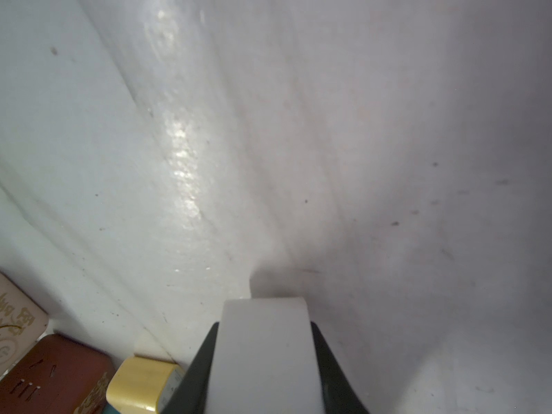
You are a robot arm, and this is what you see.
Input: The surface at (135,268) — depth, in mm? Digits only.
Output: 112
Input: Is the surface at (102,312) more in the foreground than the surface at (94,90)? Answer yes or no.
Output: no
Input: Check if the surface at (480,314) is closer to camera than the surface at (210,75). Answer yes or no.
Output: no
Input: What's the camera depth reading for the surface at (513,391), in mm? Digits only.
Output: 97
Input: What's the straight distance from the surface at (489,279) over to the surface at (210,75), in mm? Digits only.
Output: 98
